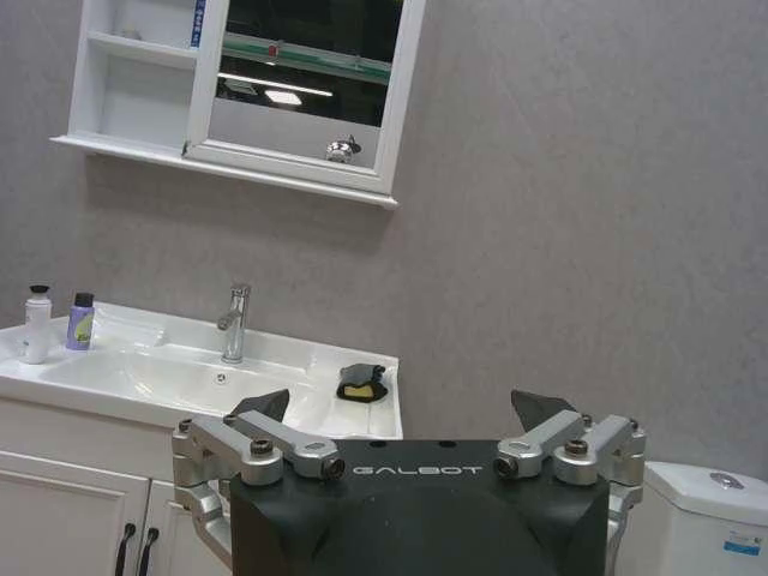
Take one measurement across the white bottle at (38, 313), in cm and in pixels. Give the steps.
True span ≈ 14.6 cm
Endpoints: (34, 362), (41, 285)
Span in pixels = √((41 − 34)² + (362 − 285)²) = 77 px
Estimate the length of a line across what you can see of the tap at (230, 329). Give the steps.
True span ≈ 19.3 cm
Endpoints: (227, 362), (236, 284)
Span in pixels = √((236 − 227)² + (362 − 284)²) = 79 px
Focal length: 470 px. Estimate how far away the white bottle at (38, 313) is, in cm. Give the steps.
Distance = focal length × true span / span in pixels = 470 × 14.6 / 77 = 89.1 cm
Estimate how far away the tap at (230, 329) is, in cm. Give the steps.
Distance = focal length × true span / span in pixels = 470 × 19.3 / 79 = 114.8 cm
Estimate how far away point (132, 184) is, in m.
1.157
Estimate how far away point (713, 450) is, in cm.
119.6
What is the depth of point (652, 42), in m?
1.104
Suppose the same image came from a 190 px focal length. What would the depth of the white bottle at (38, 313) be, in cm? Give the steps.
Distance = focal length × true span / span in pixels = 190 × 14.6 / 77 = 36.0 cm
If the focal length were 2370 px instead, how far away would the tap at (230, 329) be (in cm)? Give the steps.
Distance = focal length × true span / span in pixels = 2370 × 19.3 / 79 = 579.0 cm
